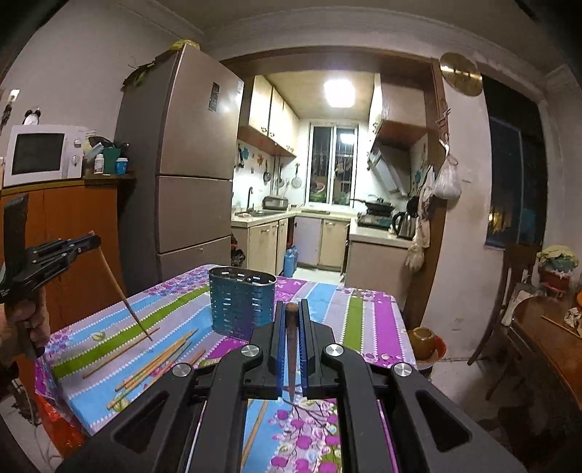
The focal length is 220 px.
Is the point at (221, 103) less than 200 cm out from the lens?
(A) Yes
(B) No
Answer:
A
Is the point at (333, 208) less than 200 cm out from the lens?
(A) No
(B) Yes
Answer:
A
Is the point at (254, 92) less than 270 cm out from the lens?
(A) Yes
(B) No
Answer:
A
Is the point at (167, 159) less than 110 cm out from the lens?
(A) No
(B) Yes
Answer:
B
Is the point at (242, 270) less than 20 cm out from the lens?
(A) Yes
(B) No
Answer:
B
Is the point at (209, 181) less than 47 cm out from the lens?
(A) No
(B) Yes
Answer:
A
